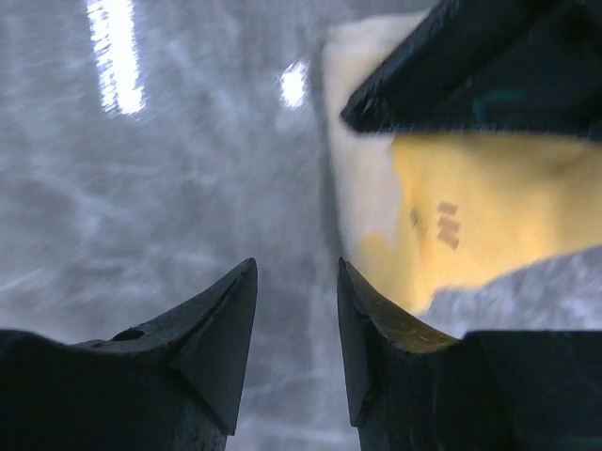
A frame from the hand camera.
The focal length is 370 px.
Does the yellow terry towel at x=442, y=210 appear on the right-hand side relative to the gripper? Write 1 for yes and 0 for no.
1
